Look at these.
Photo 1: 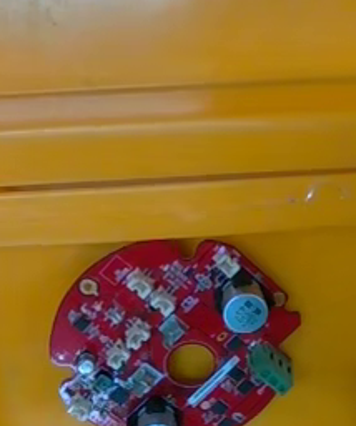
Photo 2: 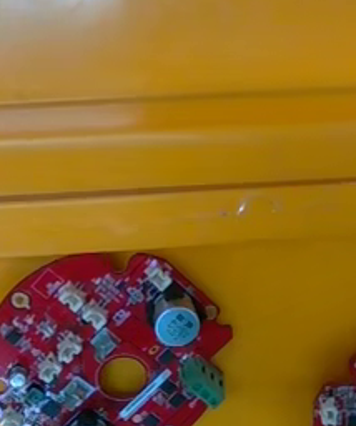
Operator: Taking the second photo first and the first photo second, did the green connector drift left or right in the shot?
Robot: Right
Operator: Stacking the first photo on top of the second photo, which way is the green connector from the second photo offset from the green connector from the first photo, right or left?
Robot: Left
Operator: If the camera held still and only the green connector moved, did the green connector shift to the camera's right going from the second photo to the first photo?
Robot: Yes
